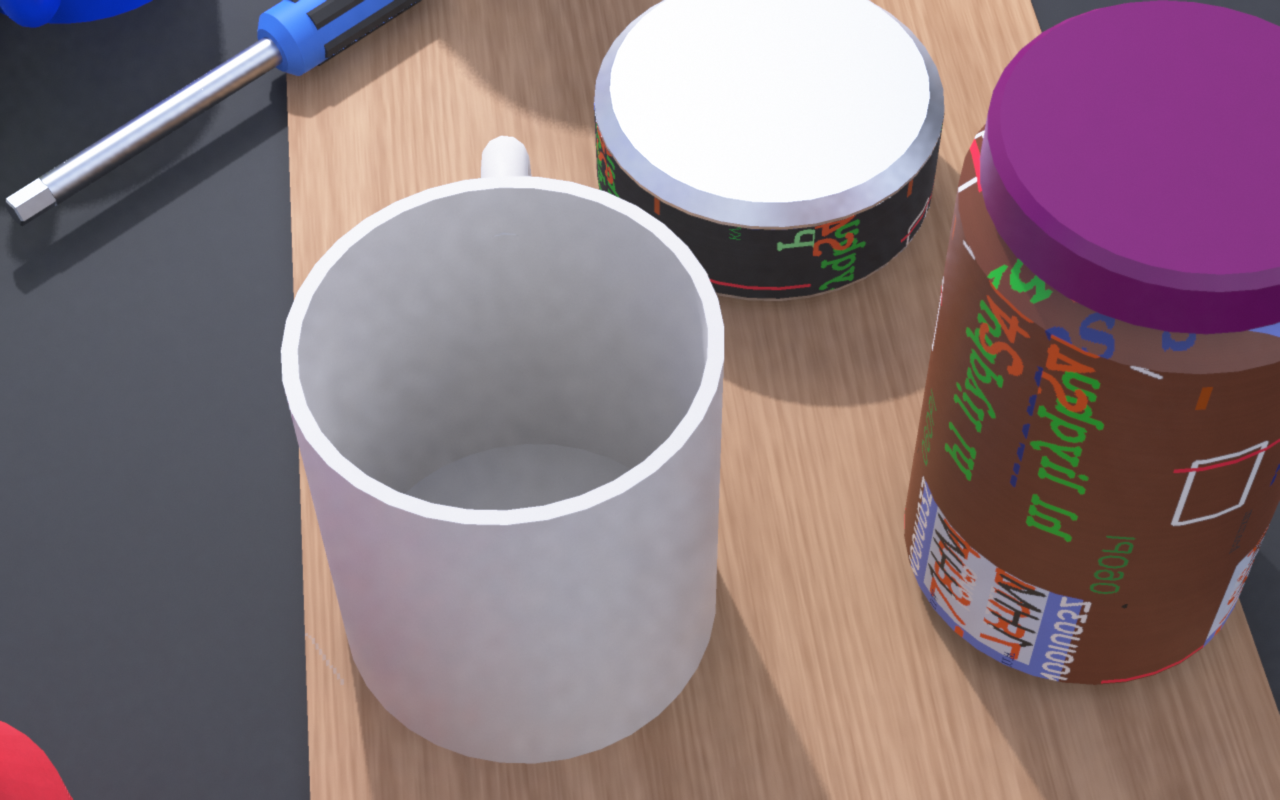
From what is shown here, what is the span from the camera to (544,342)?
442 millimetres

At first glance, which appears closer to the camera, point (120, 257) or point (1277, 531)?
point (1277, 531)

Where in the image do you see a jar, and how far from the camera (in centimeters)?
[1108,348], 34.8 centimeters

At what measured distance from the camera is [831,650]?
44.4 cm

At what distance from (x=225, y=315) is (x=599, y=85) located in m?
0.108

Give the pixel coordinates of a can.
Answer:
[773,137]

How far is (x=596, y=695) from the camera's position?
1.352 ft

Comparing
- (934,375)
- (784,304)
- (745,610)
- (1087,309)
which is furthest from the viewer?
(784,304)

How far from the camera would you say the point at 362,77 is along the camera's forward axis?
0.550m

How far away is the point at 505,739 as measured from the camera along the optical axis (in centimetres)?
42.1

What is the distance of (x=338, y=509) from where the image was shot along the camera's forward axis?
376 millimetres

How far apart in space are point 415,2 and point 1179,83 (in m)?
0.263

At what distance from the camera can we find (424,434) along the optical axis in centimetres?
45.6

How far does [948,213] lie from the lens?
1.702ft

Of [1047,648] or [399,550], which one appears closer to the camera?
[399,550]

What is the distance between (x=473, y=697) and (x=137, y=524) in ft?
0.349

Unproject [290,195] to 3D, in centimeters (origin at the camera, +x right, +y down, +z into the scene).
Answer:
(-9.0, -5.3, 52.9)

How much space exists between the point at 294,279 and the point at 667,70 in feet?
0.345

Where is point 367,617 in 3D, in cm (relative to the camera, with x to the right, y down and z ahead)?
(-5.4, 4.3, 40.5)
